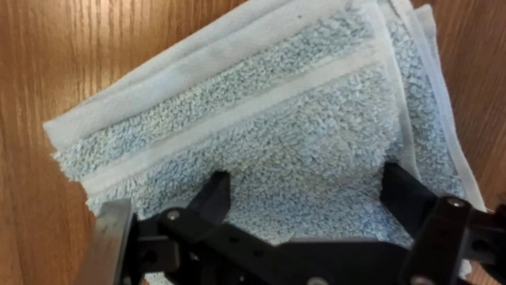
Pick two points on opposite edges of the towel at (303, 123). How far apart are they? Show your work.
Actual size ≈ 19.9 cm
Opposite edges: (45, 123), (454, 123)
Apparent size = 454 - 45 = 409 px
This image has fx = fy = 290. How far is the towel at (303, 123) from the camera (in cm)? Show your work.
Depth = focal length · actual size / apparent size = 290 · 19.9 / 409 = 14.1 cm
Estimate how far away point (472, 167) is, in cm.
17.1
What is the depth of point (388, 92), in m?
0.138
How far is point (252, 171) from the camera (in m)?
0.149
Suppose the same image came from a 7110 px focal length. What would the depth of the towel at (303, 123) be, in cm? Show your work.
Depth = focal length · actual size / apparent size = 7110 · 19.9 / 409 = 345.9 cm
